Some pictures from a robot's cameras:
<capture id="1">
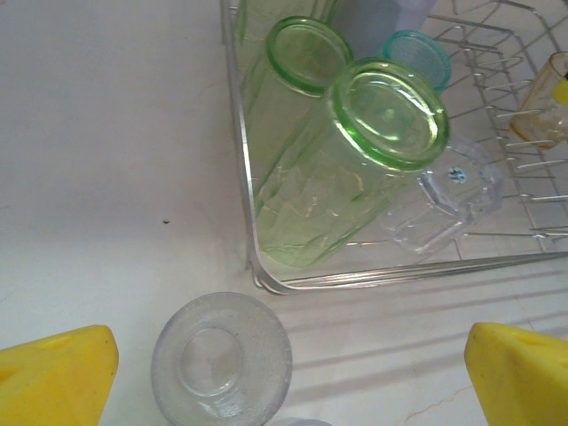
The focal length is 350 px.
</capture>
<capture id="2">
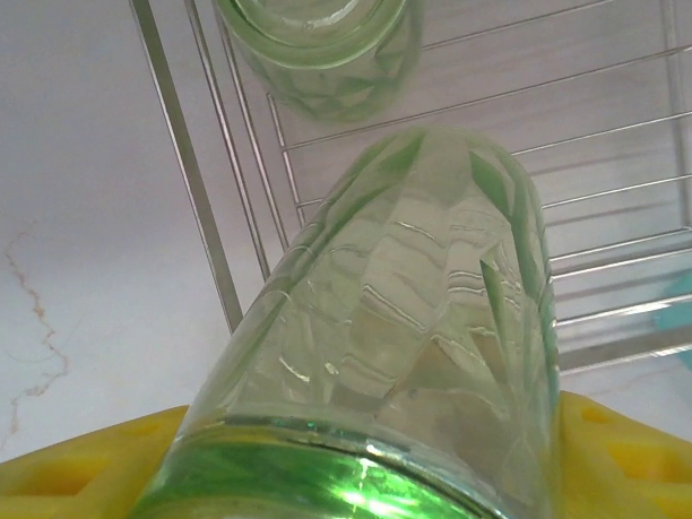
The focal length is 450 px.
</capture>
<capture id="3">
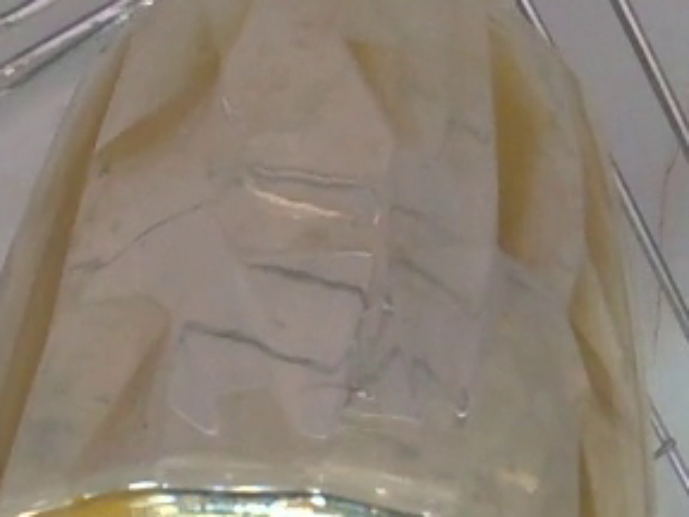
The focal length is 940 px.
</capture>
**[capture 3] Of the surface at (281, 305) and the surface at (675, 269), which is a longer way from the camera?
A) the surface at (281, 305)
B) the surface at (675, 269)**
B

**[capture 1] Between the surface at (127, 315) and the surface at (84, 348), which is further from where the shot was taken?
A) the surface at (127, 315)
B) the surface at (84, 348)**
A

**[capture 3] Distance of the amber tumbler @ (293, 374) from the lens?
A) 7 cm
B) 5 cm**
A

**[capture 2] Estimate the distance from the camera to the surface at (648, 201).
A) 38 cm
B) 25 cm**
B

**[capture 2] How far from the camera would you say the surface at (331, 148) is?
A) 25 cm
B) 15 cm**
A

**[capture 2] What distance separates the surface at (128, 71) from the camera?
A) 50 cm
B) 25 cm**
B

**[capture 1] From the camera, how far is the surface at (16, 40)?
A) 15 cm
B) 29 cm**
B

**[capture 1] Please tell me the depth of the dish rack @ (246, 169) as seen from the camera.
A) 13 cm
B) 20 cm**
B

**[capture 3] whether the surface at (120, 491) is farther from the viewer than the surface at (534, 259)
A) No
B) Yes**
A

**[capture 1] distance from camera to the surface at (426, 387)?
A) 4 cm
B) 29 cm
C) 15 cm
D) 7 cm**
B

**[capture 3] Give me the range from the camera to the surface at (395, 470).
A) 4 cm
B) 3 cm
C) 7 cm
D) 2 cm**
C

